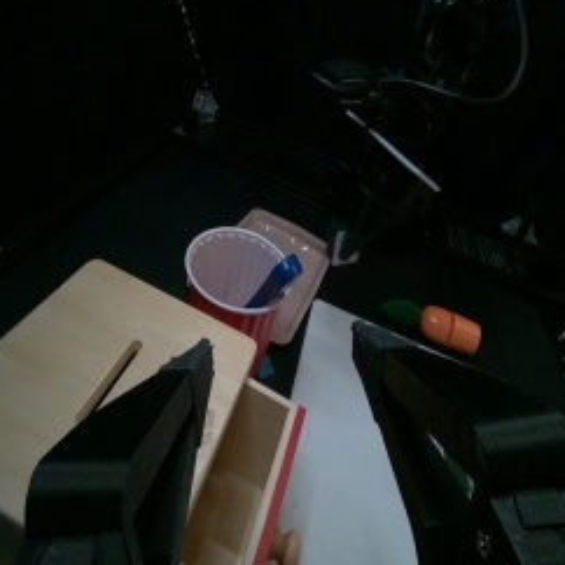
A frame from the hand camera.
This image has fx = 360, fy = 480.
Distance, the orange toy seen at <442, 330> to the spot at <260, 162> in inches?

Estimated: 17.7 inches.

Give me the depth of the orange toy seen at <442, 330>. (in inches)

19.2 inches.

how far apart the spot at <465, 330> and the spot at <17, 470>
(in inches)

That's roughly 19.3 inches.

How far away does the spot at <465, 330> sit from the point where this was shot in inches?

19.1 inches, roughly.

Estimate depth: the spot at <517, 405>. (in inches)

3.2 inches, roughly.

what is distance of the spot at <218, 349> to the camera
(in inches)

It's roughly 10.0 inches from the lens.

